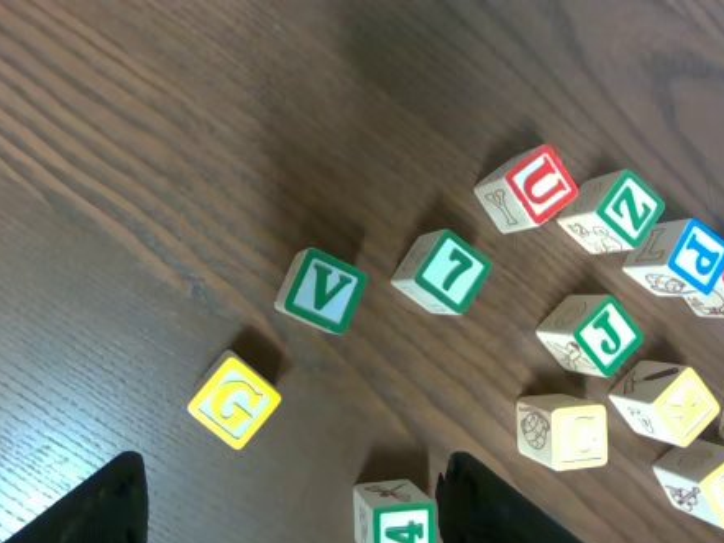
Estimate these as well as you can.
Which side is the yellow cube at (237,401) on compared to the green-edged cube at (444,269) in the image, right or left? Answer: left
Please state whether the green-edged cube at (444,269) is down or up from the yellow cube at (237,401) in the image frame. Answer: up
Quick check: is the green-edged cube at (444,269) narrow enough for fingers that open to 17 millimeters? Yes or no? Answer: no
